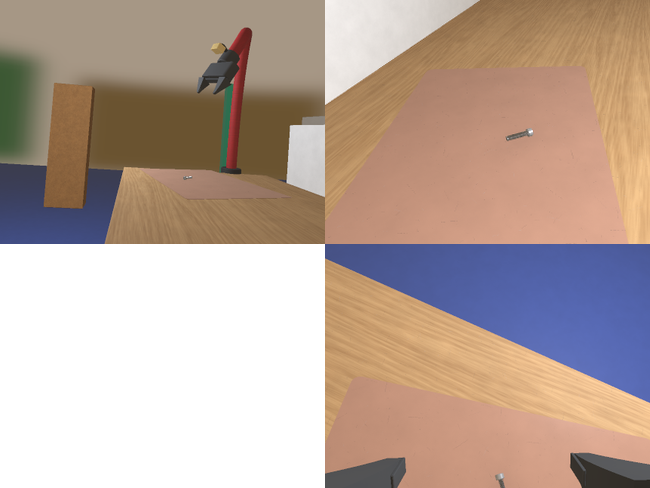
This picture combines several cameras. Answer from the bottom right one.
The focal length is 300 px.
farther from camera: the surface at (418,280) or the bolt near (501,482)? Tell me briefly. That's the surface at (418,280).
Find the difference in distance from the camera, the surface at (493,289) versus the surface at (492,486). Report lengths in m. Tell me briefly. By about 1.053 m.
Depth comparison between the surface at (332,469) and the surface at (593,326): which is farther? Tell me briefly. The surface at (593,326) is the more distant one.
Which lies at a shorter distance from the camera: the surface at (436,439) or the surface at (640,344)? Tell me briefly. The surface at (436,439) is closer.
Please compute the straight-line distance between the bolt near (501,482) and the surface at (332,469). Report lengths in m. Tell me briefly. Roughly 0.234 m in a straight line.
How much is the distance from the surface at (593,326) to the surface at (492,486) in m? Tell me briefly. It comes to 1.190 m.
